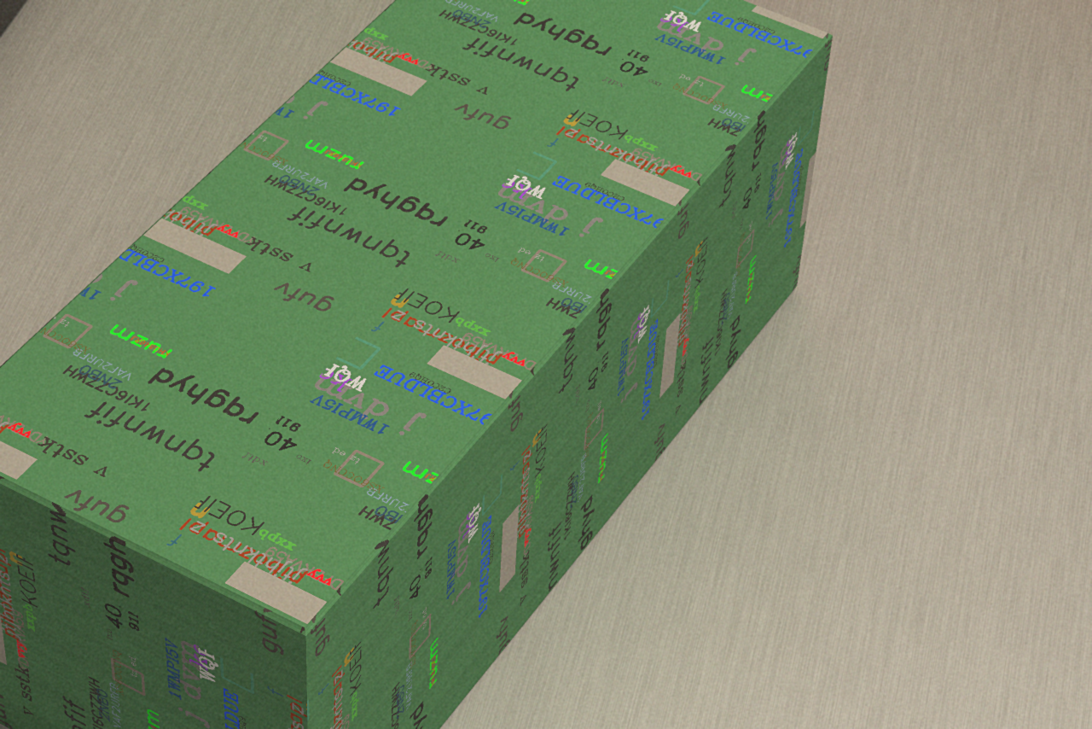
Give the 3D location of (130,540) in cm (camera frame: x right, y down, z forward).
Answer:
(-6.7, 2.9, 47.5)

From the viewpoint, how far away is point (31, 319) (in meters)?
0.61

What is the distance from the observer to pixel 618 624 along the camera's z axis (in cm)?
55.8

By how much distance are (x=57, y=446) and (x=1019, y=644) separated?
0.621 feet

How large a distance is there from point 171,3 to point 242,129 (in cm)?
4.9

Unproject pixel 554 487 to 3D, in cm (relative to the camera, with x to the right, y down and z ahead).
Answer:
(0.1, 2.3, 54.0)

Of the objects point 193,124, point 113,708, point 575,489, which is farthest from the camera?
point 193,124

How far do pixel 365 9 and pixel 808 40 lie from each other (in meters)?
0.15

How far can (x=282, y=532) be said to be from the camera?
18.81 inches

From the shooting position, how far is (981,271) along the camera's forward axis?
0.64 meters

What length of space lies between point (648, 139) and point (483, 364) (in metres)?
0.07

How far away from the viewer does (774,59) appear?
57.3cm

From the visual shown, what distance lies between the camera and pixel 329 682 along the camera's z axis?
1.574ft

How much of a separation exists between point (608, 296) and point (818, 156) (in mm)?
148

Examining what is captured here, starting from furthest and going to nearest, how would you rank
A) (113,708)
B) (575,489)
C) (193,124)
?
(193,124) → (575,489) → (113,708)

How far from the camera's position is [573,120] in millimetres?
557

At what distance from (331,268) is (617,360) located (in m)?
0.06

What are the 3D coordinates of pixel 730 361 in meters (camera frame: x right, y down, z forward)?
(0.038, -0.001, 0.607)

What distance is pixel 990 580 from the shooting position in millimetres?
570

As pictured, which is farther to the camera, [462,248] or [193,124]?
[193,124]

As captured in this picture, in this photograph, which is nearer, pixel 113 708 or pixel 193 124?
pixel 113 708

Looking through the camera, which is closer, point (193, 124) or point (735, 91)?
point (735, 91)

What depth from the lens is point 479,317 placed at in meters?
0.52
